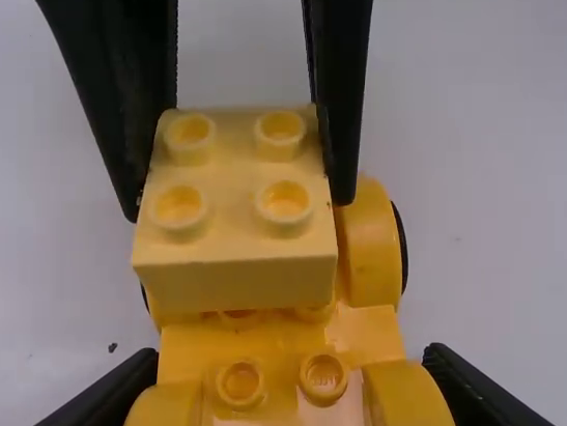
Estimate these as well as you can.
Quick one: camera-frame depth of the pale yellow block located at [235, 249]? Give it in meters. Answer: 0.061 meters
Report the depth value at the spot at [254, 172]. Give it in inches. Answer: 2.7 inches
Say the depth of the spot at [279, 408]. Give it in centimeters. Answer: 7.4 centimeters
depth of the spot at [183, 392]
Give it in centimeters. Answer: 7.2 centimeters
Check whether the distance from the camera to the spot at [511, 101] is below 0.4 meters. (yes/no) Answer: yes
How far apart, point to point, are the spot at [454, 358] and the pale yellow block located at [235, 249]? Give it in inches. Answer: 2.1 inches
